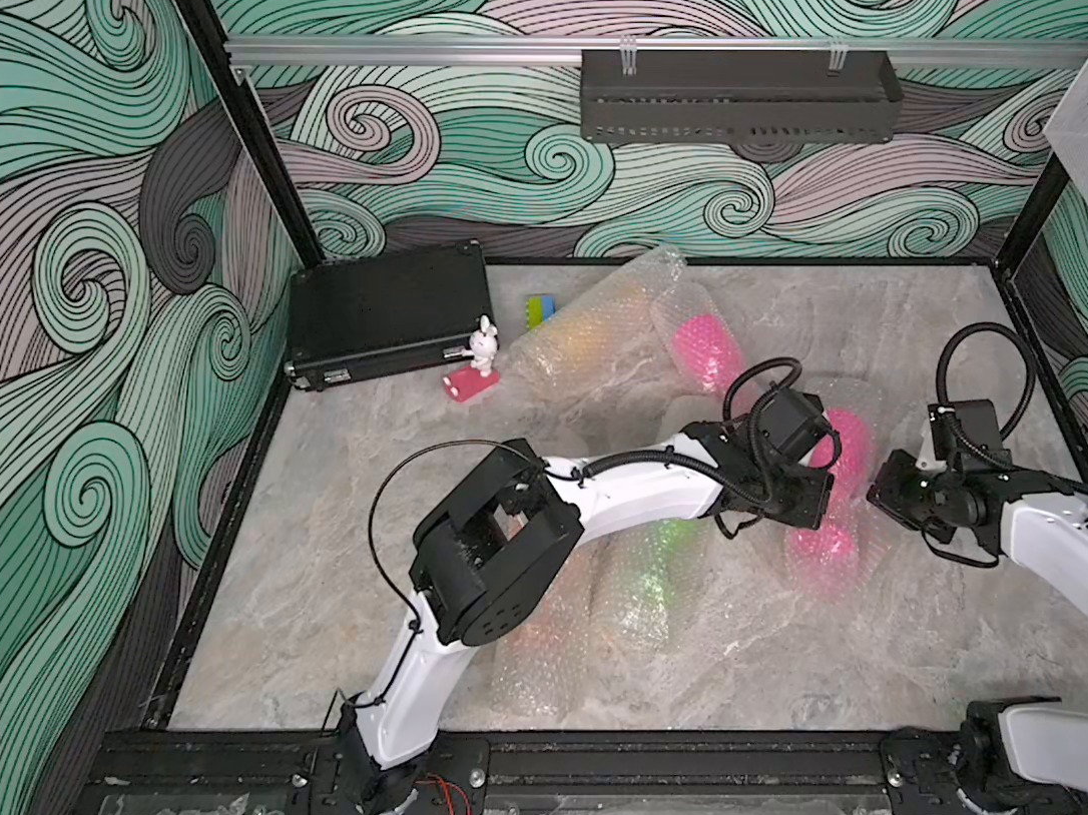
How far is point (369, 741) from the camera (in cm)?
62.3
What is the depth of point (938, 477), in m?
0.758
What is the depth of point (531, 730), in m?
0.785
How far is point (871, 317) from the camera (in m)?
1.157
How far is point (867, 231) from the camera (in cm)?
123.6
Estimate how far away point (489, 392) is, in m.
1.064
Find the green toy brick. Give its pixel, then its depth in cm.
(536, 310), 116.4 cm
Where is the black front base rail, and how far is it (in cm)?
(920, 763), 74.7 cm
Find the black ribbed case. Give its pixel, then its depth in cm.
(426, 301), 119.6 cm
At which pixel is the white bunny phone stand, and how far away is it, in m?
(485, 344), 1.029 m
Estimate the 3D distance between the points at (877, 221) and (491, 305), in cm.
65.7
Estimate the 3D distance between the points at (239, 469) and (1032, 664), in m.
1.051
